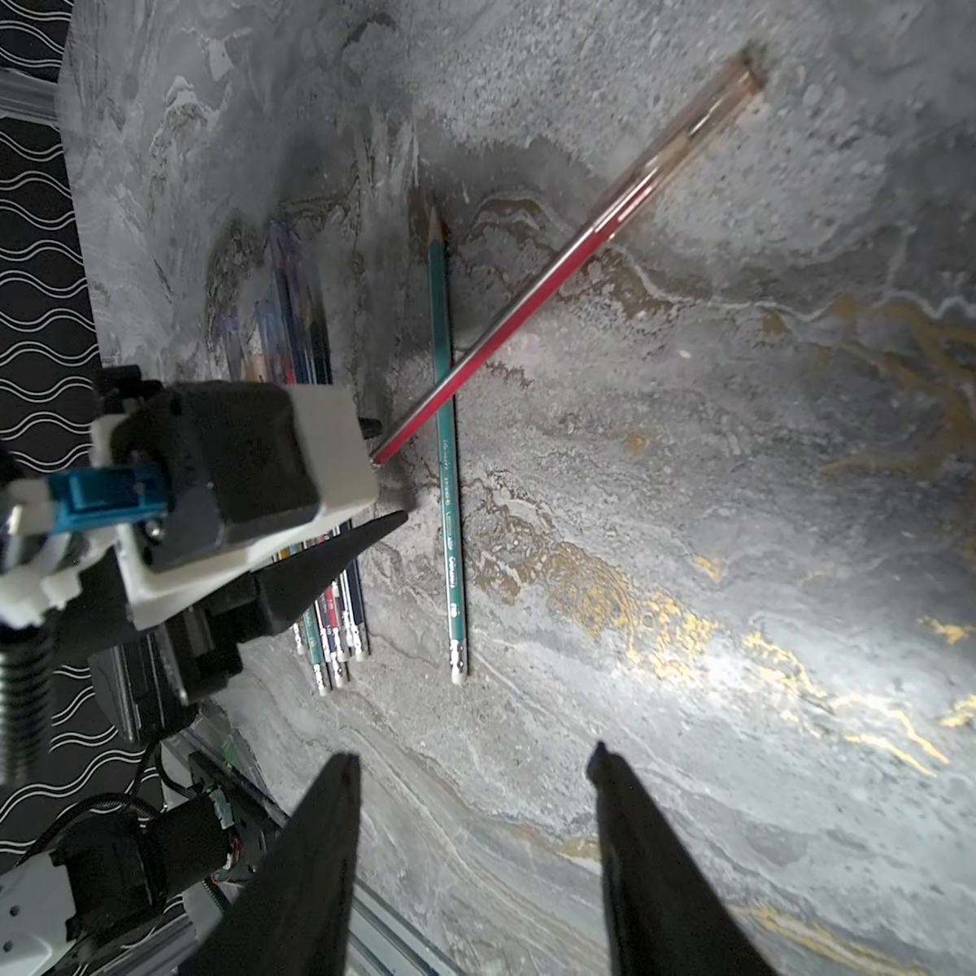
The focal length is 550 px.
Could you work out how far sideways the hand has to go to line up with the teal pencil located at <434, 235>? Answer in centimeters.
Left by 2 centimeters.

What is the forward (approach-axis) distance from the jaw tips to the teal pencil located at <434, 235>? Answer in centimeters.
~17 centimeters.

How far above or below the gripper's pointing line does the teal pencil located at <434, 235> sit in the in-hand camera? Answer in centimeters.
Up by 7 centimeters.

